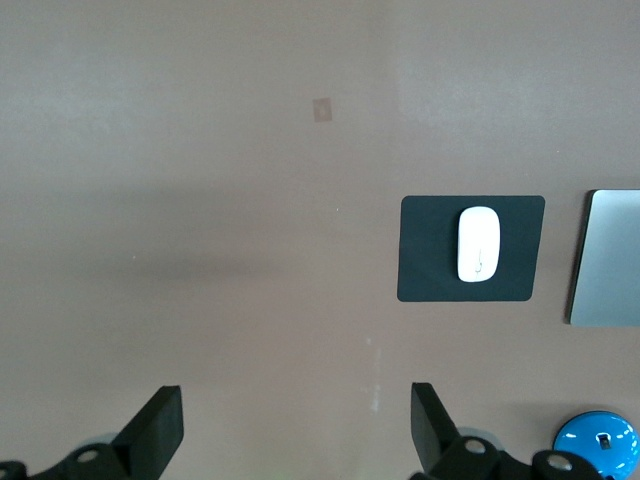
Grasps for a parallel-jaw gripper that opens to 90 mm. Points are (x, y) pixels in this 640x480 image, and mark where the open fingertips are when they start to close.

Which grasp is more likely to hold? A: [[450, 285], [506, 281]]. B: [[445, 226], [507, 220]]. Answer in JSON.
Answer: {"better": "B", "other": "slips"}

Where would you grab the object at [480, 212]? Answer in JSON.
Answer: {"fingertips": [[448, 245], [501, 241]]}

